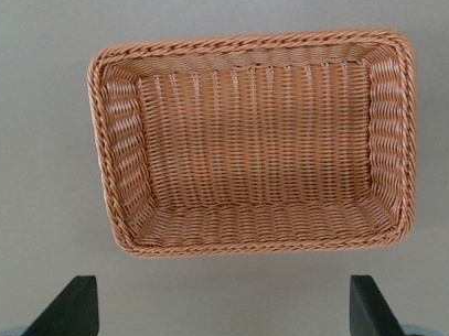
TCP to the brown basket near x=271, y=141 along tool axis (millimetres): 352
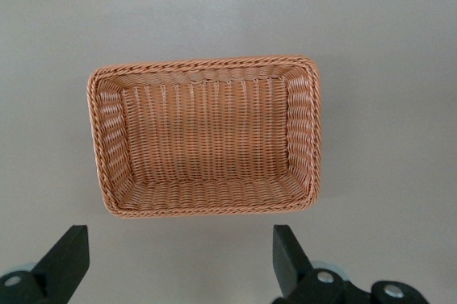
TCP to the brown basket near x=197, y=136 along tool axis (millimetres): 364
